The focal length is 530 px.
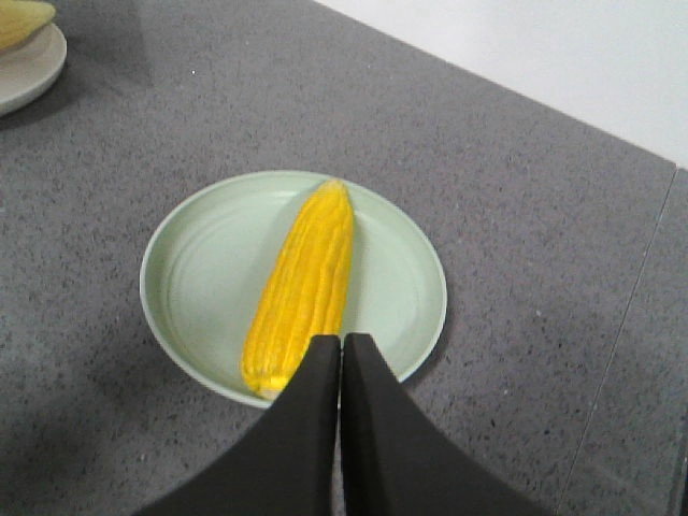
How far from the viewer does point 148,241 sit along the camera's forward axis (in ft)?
1.255

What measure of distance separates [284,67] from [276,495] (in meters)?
0.554

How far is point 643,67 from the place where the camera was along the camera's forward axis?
53.0cm

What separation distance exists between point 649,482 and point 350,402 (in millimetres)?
302

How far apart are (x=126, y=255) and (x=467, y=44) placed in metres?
0.447

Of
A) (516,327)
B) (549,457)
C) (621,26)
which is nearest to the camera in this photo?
(549,457)

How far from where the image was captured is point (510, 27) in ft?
1.901

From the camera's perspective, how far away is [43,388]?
30.0 centimetres

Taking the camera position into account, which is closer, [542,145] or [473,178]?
[473,178]

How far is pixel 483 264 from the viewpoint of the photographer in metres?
0.418

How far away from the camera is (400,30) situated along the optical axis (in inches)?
25.73

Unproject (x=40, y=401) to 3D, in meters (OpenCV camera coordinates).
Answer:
(-0.166, 0.090, 0.295)

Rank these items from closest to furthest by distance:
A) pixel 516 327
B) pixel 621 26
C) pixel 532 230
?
pixel 516 327
pixel 532 230
pixel 621 26

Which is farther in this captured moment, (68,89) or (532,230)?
(68,89)

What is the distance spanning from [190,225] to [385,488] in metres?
0.331

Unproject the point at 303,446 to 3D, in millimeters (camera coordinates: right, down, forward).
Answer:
(-6, 30, 77)

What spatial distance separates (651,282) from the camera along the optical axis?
43.5cm

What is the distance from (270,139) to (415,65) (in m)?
0.230

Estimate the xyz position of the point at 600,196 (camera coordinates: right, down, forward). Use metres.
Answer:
(0.239, -0.038, 0.503)

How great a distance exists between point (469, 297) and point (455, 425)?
10.2 centimetres

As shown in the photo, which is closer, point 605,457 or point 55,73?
point 605,457

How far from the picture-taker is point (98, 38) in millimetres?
554

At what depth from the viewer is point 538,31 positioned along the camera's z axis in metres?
0.566
